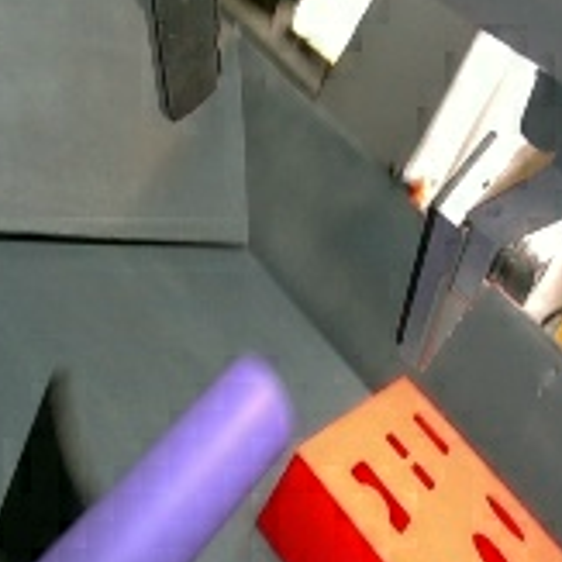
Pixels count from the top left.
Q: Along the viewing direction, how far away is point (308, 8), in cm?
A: It's about 176.0 cm away.
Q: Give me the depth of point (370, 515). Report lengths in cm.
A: 31.5 cm.
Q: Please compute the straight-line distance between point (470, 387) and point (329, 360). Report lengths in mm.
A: The distance is about 145 mm.
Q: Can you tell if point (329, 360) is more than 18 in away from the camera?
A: Yep
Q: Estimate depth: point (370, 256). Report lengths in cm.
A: About 59.6 cm.
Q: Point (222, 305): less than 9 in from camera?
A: Nope
